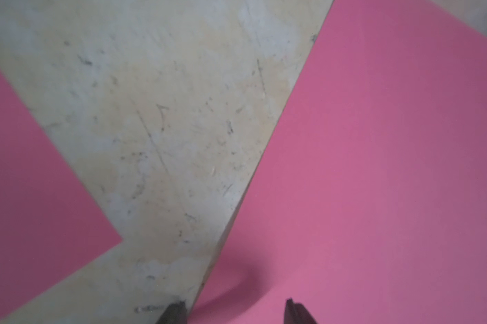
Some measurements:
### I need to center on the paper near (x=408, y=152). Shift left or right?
right

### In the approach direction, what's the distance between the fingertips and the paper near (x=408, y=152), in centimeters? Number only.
4.9

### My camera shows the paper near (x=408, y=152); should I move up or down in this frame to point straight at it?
up

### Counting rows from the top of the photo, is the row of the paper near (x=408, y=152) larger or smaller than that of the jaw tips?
smaller

